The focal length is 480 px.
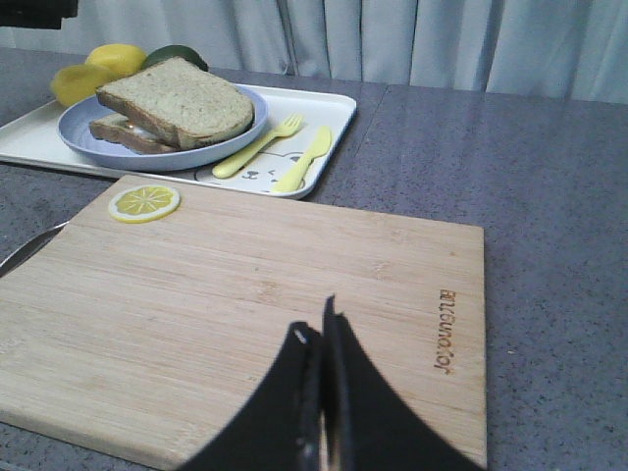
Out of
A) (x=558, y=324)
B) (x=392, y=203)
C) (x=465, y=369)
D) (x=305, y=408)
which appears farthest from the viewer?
(x=392, y=203)

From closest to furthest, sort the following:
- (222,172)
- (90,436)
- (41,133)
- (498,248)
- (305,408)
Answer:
(305,408), (90,436), (498,248), (222,172), (41,133)

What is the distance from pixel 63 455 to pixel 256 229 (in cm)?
19.7

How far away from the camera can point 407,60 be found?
70.4 cm

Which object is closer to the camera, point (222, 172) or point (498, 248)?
point (498, 248)

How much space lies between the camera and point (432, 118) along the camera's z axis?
61.3 centimetres

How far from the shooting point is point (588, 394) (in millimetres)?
281

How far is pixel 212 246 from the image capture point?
14.46 inches

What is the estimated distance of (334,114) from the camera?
61.0 cm

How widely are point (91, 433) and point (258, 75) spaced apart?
0.610 metres

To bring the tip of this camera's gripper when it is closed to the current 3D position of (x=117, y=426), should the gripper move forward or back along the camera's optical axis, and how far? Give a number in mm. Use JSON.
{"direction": "forward", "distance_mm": 132}

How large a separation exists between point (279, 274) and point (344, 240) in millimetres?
62

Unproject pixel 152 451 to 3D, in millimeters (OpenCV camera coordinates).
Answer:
(-77, 111, 238)

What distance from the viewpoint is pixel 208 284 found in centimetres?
33.4

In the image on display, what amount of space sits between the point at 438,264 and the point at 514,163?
0.224m

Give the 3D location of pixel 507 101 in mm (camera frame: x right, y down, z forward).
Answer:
(266, -166, 658)

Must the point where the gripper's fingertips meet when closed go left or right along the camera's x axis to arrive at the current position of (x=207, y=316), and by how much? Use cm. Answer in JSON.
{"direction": "left", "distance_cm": 6.9}

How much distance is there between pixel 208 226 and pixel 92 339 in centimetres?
12.7

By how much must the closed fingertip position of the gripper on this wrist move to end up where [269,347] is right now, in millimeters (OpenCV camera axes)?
(-28, 42, 171)

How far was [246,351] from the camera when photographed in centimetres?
28.6

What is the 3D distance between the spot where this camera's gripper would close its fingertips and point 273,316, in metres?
0.196

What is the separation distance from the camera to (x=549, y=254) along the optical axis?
38.8 centimetres

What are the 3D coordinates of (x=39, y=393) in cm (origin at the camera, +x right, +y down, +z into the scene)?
(-14.7, 9.2, 26.4)

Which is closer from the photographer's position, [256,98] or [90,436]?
[90,436]

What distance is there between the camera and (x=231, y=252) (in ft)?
1.187

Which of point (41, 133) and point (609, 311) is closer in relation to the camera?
point (609, 311)

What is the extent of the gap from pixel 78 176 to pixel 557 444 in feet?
1.506
